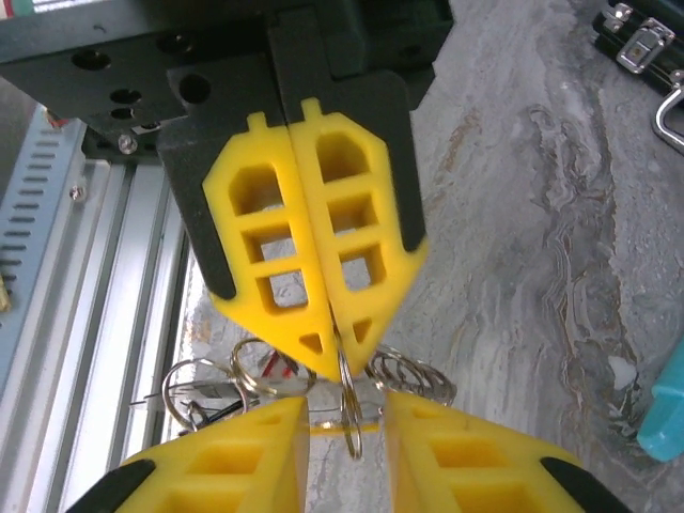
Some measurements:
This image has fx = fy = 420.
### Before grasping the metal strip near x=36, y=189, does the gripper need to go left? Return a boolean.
True

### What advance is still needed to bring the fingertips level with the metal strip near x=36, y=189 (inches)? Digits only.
8.9

